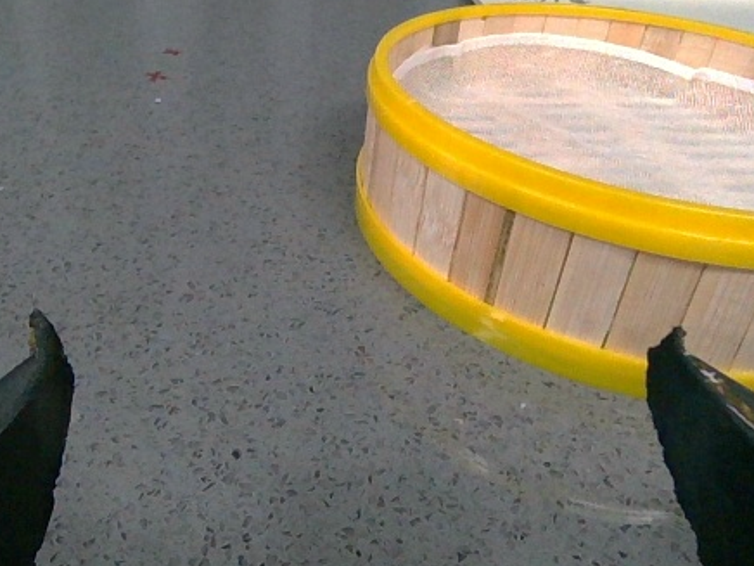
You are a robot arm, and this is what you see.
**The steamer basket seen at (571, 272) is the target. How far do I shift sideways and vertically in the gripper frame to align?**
The gripper should go 7.4cm right and 4.5cm down.

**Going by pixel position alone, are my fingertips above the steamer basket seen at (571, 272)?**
No.

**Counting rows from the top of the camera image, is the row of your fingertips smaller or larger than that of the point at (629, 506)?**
The row number is smaller for the fingertips.

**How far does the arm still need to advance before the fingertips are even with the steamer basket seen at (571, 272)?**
Still 9.2cm.

